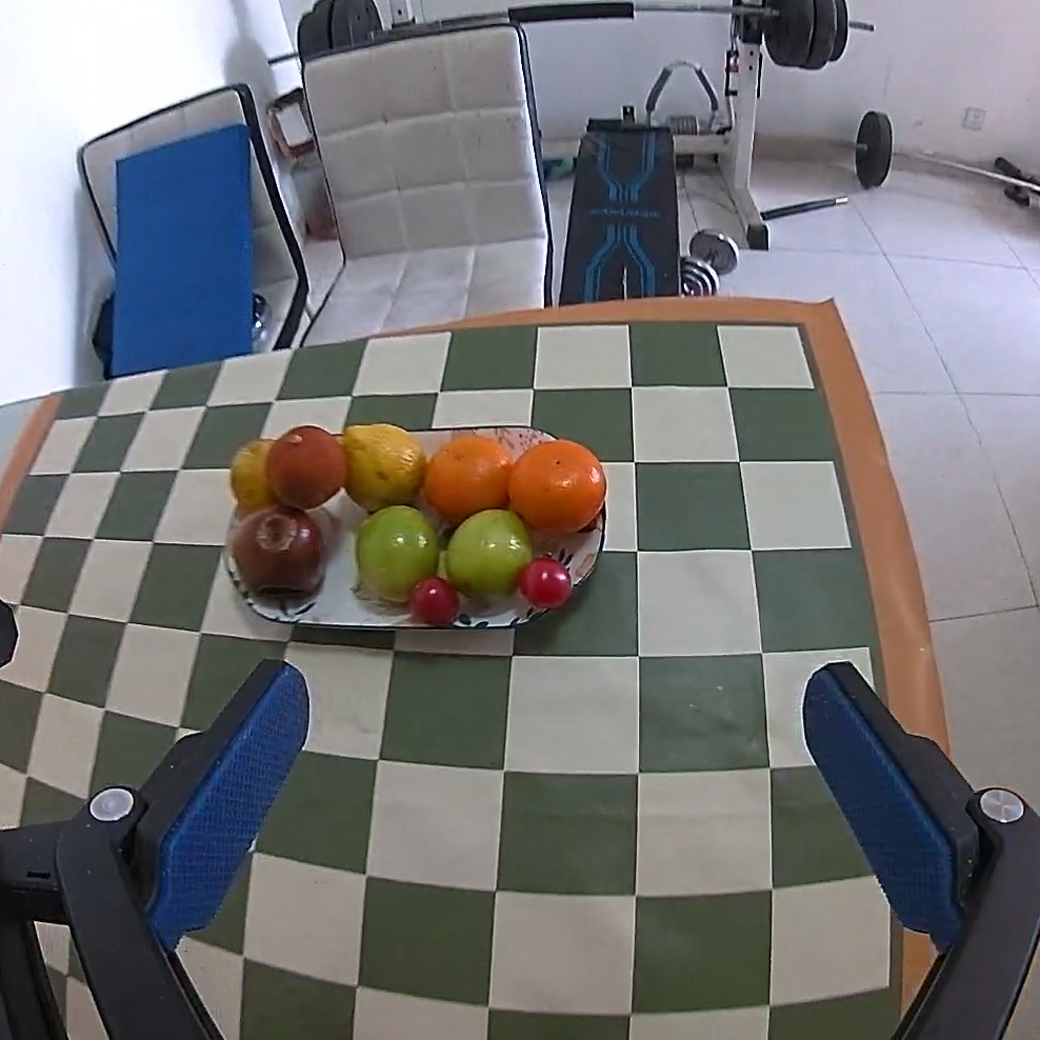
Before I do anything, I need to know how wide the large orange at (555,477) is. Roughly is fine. 61 mm wide.
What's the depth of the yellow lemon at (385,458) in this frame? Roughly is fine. Roughly 427 mm.
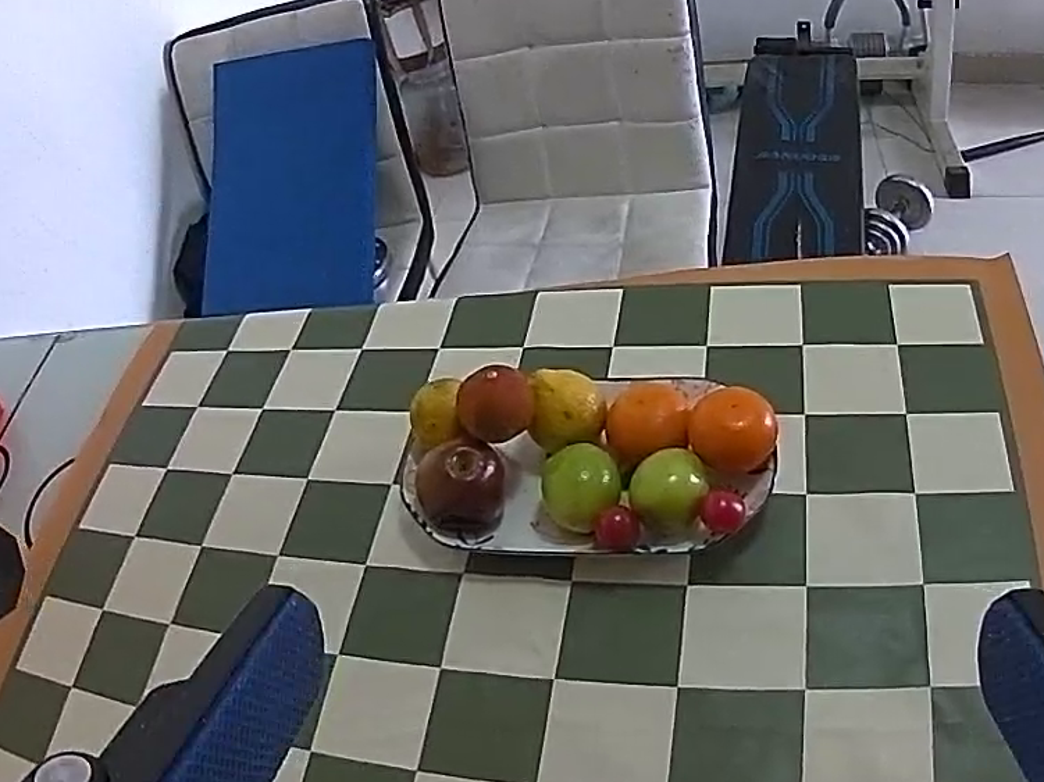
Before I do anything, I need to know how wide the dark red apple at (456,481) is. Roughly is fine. 64 mm wide.
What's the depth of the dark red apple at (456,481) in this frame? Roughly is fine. Roughly 577 mm.
